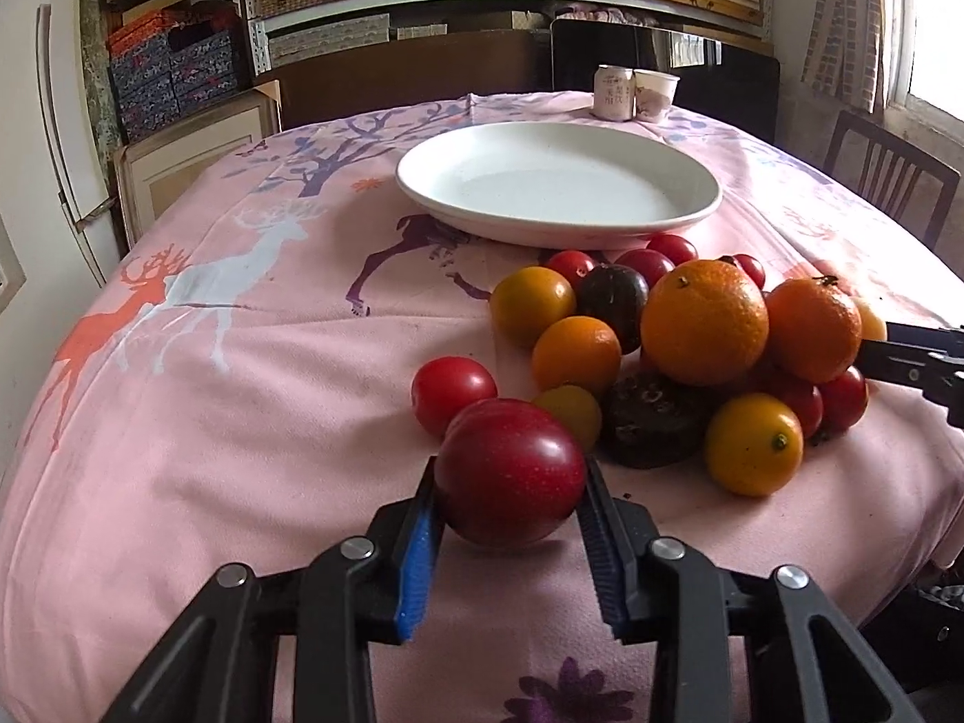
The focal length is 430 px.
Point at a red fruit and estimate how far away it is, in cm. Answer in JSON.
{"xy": [510, 469], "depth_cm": 9.5}
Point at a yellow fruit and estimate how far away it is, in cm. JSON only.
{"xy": [752, 441], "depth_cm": 11.6}
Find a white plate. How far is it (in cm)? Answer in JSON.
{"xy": [579, 186], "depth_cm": 33.7}
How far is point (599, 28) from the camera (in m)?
1.008
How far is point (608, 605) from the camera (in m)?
0.070
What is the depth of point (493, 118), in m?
0.563
